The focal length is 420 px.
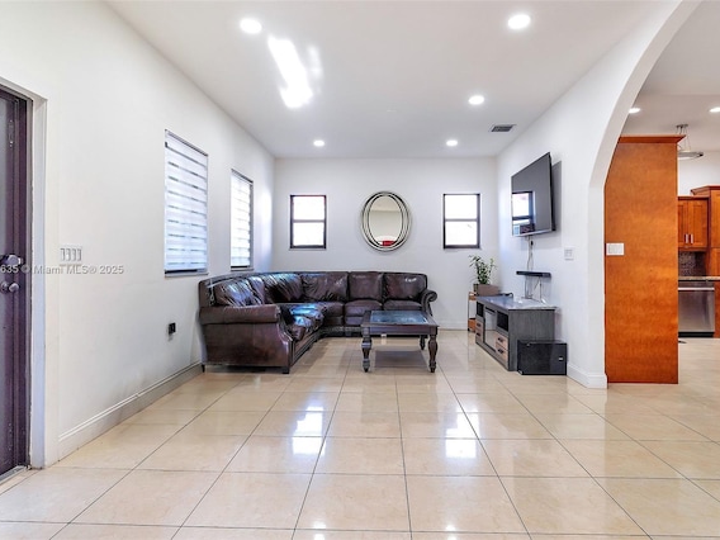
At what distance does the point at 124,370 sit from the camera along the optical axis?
3.06 meters

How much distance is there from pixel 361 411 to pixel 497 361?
2211 mm

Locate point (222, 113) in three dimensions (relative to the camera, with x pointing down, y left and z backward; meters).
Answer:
(-1.80, 1.58, -4.86)

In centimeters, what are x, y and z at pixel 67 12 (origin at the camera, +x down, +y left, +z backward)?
(-151, 171, -249)

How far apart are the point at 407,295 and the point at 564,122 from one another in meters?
3.40

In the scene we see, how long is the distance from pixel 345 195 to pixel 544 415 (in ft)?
16.7

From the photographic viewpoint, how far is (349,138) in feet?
19.8

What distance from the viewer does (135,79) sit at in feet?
10.5

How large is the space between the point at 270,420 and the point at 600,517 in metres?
2.06

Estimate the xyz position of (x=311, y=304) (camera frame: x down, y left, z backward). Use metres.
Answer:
(0.50, 0.70, -6.05)

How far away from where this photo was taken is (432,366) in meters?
4.33

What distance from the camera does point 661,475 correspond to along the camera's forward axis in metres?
2.17

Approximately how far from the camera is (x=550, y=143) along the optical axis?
468 centimetres

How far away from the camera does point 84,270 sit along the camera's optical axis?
2.65 metres

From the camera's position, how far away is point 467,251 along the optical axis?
7.20 m

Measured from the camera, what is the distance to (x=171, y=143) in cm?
378

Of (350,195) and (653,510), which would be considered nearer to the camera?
(653,510)

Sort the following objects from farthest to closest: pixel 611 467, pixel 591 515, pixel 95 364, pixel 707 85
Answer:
pixel 707 85 → pixel 95 364 → pixel 611 467 → pixel 591 515

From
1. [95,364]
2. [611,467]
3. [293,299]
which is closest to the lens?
[611,467]

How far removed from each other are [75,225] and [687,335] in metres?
7.88

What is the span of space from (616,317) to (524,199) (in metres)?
1.96

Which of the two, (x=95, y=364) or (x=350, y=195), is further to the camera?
(x=350, y=195)

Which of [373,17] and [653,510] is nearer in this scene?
[653,510]
